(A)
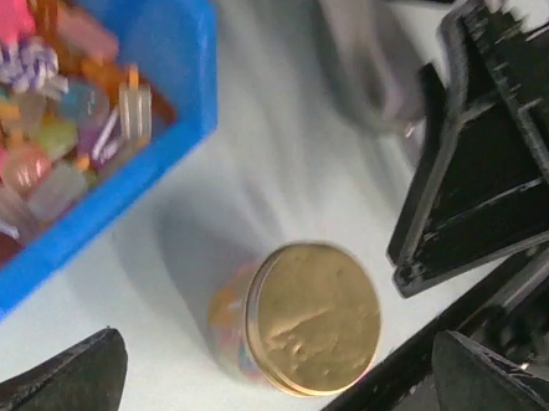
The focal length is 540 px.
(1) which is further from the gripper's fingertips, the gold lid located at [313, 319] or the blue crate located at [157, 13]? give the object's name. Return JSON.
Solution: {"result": "blue crate"}
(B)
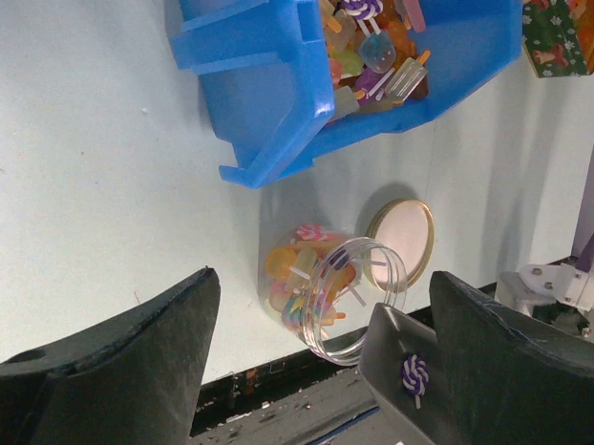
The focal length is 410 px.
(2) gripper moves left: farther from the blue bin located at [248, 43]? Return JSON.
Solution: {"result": false}
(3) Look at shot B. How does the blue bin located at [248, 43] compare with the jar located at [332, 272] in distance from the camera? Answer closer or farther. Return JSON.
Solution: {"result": "closer"}
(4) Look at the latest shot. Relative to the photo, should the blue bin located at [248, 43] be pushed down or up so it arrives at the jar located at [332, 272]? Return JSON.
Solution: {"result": "down"}
